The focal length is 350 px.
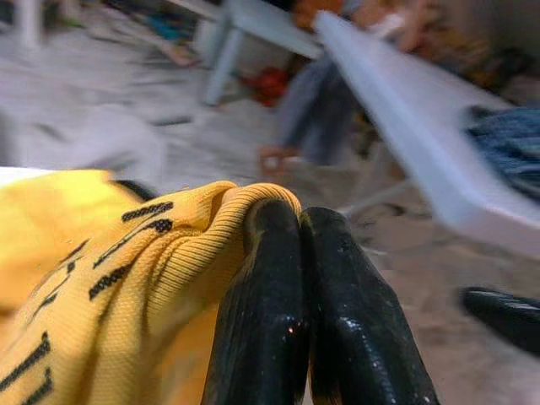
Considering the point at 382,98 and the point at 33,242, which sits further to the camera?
the point at 382,98

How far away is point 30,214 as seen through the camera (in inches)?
8.92

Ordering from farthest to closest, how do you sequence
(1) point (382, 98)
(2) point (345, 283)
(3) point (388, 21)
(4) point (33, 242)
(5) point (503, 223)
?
1. (3) point (388, 21)
2. (1) point (382, 98)
3. (5) point (503, 223)
4. (4) point (33, 242)
5. (2) point (345, 283)

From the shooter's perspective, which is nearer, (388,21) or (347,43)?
(347,43)

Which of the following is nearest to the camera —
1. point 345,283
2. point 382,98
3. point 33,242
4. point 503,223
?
point 345,283

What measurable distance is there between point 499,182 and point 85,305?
54.4cm

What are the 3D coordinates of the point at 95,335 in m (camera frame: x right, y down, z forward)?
(-0.039, 0.029, 0.075)

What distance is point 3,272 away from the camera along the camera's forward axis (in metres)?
0.202

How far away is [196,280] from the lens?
8.4cm

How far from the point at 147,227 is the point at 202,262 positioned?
20 millimetres

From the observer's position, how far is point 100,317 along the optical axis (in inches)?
3.01

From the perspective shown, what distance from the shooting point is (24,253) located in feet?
0.690

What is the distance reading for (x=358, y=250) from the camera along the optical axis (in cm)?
7.3

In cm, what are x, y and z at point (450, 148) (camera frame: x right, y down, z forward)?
(25.6, -8.2, 49.1)

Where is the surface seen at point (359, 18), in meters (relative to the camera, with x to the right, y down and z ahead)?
(0.260, -0.557, 1.012)

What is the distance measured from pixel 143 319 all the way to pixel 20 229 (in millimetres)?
192

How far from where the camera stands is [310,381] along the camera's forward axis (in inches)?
2.41

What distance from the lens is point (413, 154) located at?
49.8 cm

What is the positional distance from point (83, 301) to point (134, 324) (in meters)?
0.013

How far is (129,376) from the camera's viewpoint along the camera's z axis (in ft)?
0.254

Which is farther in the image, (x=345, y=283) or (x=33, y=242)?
(x=33, y=242)

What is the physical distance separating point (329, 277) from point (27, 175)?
32.2cm
